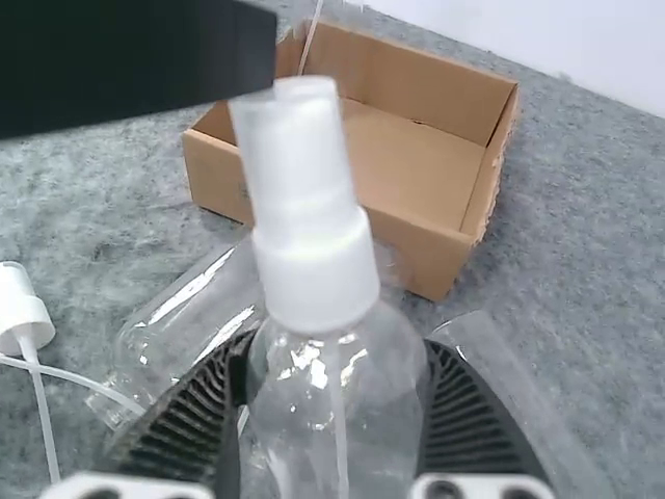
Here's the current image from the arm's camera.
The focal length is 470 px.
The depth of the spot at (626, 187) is 12.8 inches.
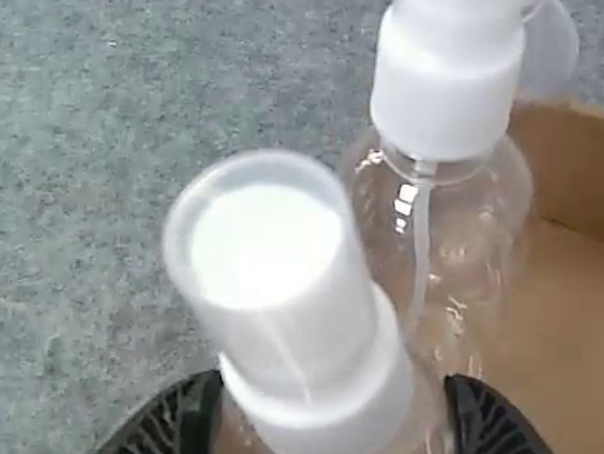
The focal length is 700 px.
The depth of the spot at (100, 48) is 14.0 inches.
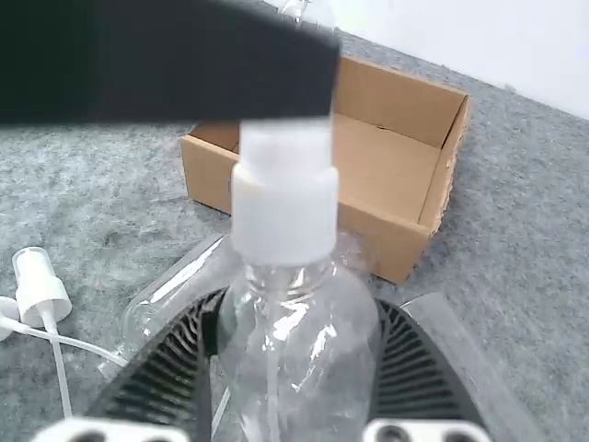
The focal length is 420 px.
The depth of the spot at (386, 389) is 3.6 inches.
